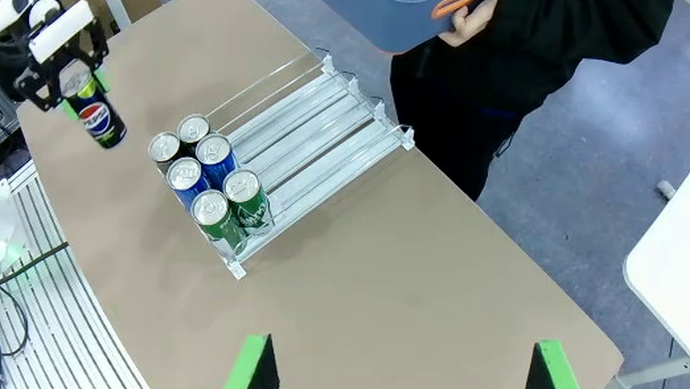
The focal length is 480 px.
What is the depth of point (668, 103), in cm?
209.8
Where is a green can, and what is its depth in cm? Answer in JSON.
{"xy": [243, 191], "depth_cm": 61.8}
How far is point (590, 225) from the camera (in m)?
1.799
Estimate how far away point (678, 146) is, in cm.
199.1
